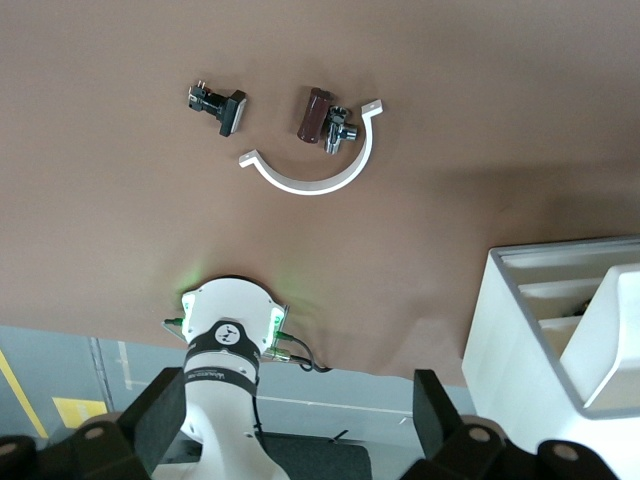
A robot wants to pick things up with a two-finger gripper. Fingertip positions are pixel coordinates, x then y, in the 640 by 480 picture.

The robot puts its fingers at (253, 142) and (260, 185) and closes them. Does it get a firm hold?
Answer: No

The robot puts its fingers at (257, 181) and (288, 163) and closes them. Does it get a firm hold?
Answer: Yes

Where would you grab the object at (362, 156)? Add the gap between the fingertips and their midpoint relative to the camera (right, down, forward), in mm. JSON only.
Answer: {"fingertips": [[327, 166], [342, 191]], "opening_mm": 49, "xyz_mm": [17, -92, 553]}

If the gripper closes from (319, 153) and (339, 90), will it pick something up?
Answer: Yes

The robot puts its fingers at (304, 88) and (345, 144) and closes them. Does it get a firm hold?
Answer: Yes

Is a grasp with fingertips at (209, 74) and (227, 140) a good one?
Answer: Yes

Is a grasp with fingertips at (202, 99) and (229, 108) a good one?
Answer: No

